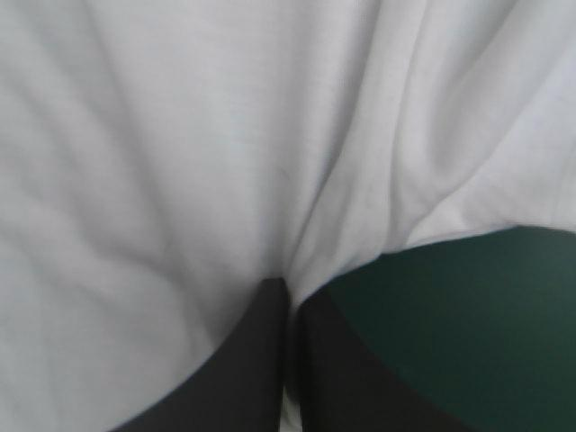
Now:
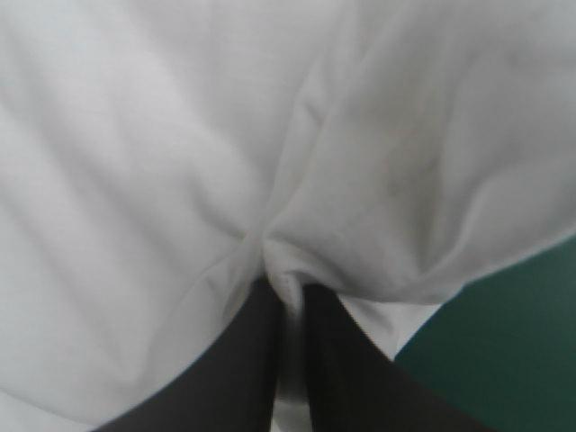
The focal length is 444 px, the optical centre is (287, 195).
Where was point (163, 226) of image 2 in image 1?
[42, 418]
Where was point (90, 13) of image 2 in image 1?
out of view
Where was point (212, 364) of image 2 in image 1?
on the gripper
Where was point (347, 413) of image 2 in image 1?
on the gripper
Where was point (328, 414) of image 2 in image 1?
on the gripper
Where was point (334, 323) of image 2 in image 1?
on the gripper
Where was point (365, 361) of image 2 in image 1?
on the gripper
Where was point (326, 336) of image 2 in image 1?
on the gripper
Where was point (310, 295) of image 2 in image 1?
on the gripper
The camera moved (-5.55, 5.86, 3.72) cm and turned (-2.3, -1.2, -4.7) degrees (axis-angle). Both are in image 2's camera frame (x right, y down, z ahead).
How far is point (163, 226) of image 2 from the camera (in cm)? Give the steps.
Same point in image 1: (42, 418)
Lens distortion: small
With the camera's turn undone = (42, 418) rotated by (2.3, 1.2, 4.7) degrees = (42, 374)
Shift in y = 374 - 226 = 148 px
Pixels from centre = 374 - 195 = 179 px
Depth = (focal length × move down - pixels from centre × move ahead) / shift = (444 × 5.86 - 179 × 3.72) / 148 = (2601.84 - 665.88) / 148 = 1935.96 / 148 = 13.1 cm
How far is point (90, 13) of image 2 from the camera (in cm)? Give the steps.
Same point in image 1: out of view, so can't triangulate
Estimated depth ≈ 11.6 cm
